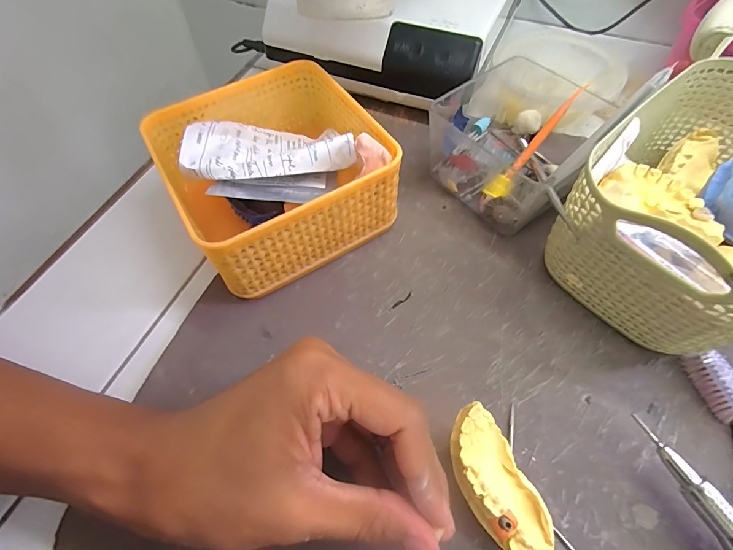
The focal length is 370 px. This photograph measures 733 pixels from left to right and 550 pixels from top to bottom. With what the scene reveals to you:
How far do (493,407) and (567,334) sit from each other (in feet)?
0.221

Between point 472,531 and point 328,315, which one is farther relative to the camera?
point 328,315

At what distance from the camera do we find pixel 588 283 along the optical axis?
0.699 feet

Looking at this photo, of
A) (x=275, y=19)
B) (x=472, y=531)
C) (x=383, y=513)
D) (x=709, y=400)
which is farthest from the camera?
(x=275, y=19)

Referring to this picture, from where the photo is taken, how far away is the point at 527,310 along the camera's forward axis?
0.770ft

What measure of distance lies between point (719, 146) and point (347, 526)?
13.07 inches

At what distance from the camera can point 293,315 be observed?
0.238m

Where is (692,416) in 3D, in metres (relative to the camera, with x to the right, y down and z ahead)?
(0.178, 0.077, 0.202)

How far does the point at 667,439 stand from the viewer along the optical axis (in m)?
0.197

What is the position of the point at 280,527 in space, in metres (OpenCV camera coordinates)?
(-0.031, 0.091, 0.134)

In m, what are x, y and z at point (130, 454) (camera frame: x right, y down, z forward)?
(-0.093, 0.071, 0.146)

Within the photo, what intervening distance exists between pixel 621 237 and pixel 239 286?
208 millimetres

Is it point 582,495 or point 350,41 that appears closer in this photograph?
point 582,495

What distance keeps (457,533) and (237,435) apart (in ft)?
0.396

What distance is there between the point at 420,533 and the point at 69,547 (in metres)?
0.170

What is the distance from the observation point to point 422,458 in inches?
5.52

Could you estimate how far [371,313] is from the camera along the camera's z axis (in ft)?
0.778

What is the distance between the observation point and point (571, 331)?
22.7 cm

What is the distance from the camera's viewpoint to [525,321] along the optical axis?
0.759 ft

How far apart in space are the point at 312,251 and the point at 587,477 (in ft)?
0.639

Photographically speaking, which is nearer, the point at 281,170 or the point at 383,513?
the point at 383,513

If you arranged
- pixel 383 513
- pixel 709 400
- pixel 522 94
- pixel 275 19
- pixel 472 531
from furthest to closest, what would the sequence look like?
pixel 275 19 > pixel 522 94 > pixel 709 400 > pixel 472 531 > pixel 383 513

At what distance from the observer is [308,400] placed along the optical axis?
13.7 cm
